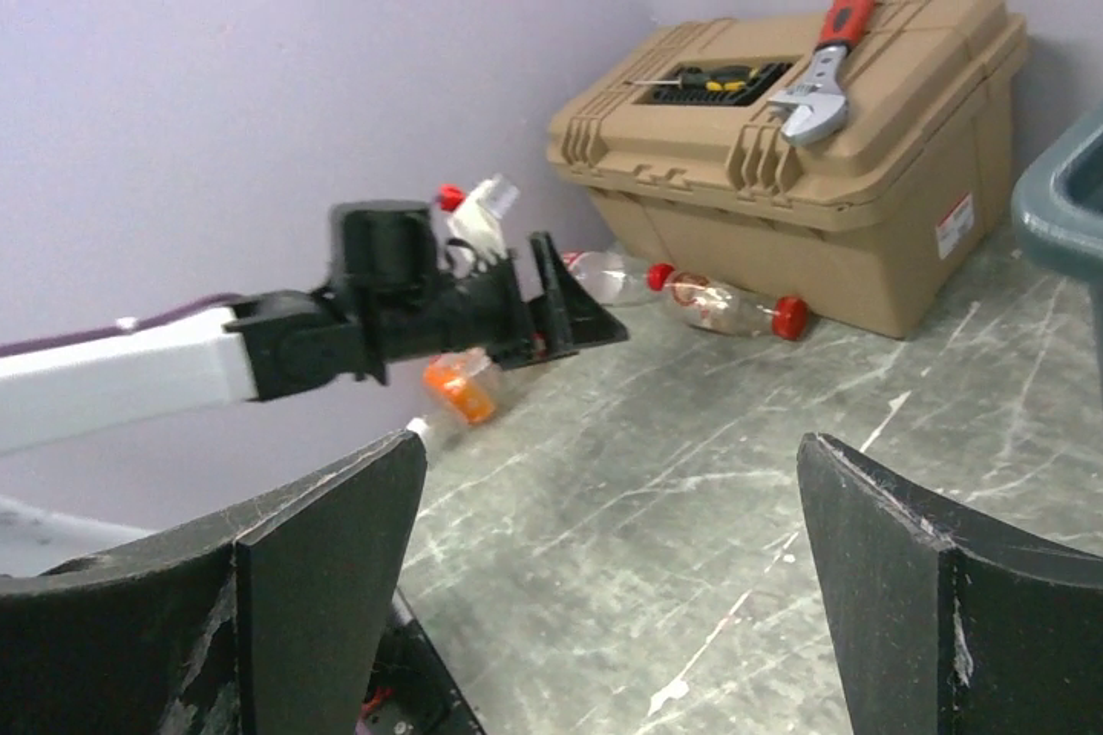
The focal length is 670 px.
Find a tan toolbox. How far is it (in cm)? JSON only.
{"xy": [843, 221], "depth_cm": 48.3}
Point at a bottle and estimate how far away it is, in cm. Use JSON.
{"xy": [717, 307], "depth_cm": 69.1}
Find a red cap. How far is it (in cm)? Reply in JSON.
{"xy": [789, 322], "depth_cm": 63.8}
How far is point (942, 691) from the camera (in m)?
0.080
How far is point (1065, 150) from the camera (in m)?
0.170
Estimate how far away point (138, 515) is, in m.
0.720
